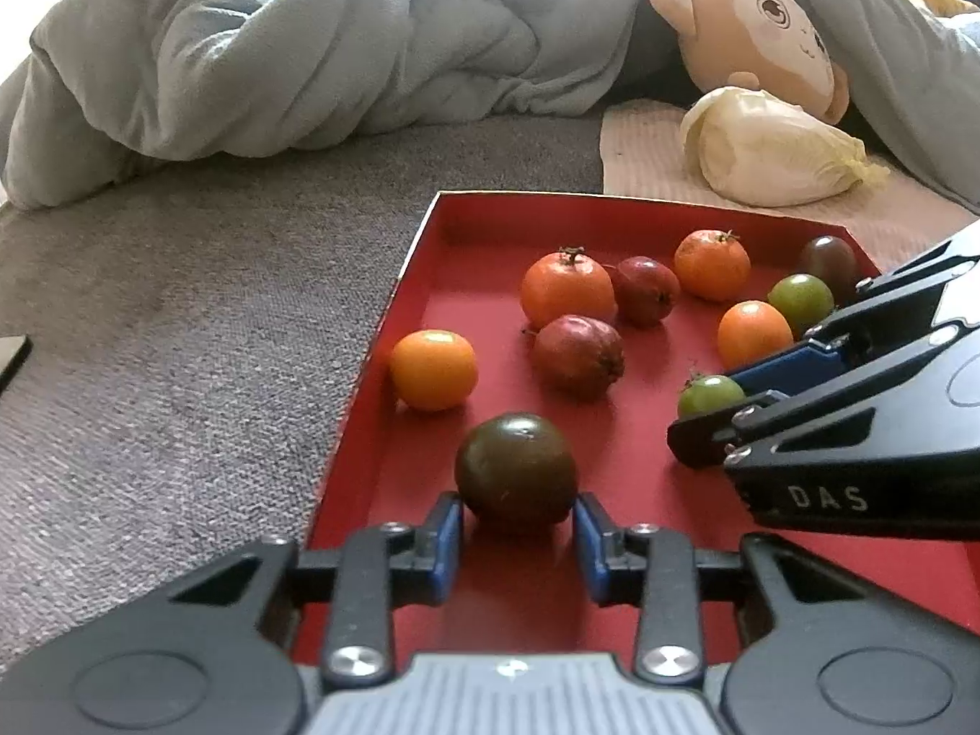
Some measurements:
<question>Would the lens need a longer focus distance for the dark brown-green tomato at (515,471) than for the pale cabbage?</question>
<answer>No.</answer>
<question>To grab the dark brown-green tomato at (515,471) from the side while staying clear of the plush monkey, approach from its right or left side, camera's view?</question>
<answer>Left.</answer>
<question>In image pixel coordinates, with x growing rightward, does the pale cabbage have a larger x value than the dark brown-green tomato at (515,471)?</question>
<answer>Yes.</answer>
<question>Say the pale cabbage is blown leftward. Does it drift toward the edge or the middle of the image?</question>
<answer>The middle.</answer>
